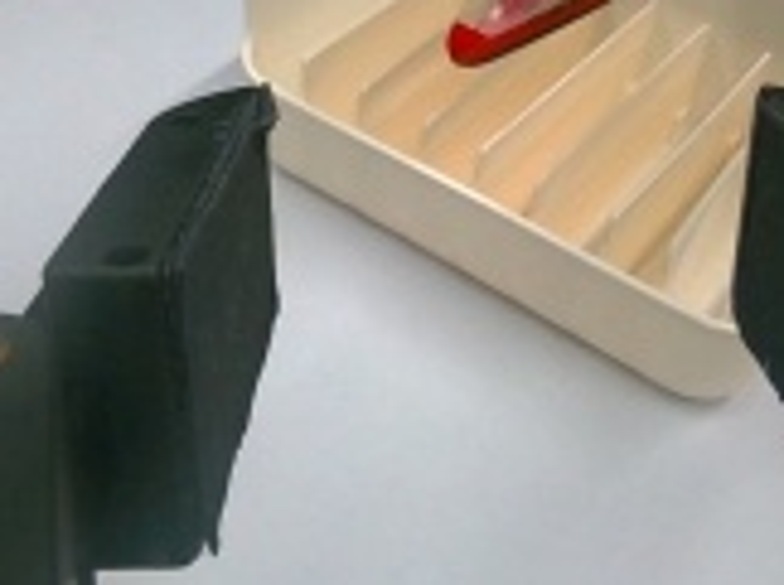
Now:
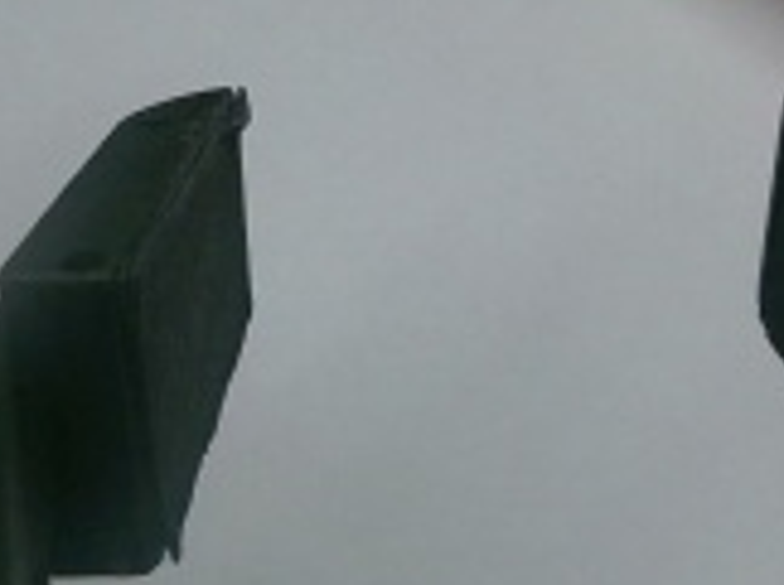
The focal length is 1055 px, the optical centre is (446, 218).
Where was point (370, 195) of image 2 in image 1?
hidden
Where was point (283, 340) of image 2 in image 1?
out of view
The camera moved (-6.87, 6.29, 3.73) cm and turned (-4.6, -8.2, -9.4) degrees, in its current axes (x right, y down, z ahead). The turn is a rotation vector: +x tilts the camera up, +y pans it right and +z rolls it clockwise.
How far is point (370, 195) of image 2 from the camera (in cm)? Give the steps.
Same point in image 1: hidden, so can't triangulate
Depth by eye ≈ 29.1 cm
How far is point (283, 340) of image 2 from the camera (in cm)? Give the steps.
Same point in image 1: out of view, so can't triangulate
Depth by eye ≈ 25.7 cm
